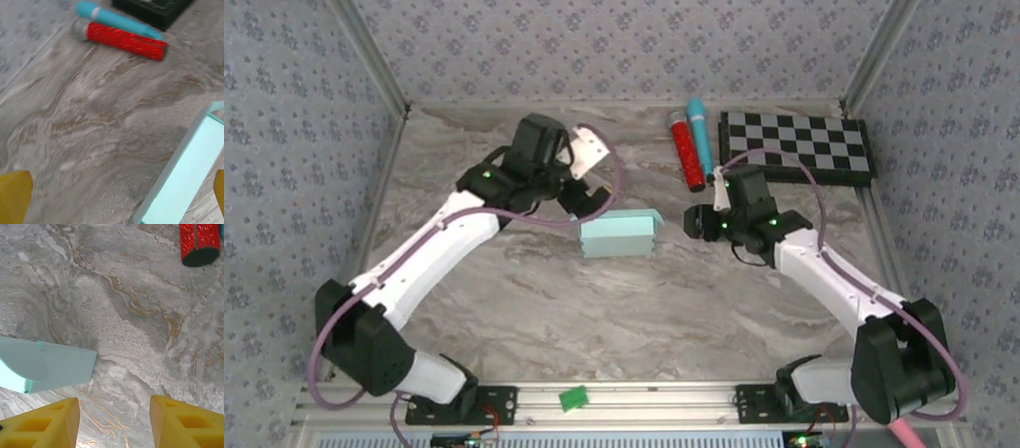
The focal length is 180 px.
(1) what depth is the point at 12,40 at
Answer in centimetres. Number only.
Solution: 44.4
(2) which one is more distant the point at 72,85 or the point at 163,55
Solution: point at 72,85
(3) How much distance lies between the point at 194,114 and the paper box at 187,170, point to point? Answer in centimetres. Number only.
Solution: 15.4
